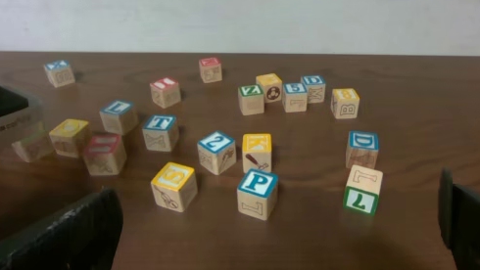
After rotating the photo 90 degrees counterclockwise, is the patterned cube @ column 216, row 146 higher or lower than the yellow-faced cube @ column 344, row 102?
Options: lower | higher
lower
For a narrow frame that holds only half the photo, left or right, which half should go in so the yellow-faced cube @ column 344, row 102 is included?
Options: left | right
right
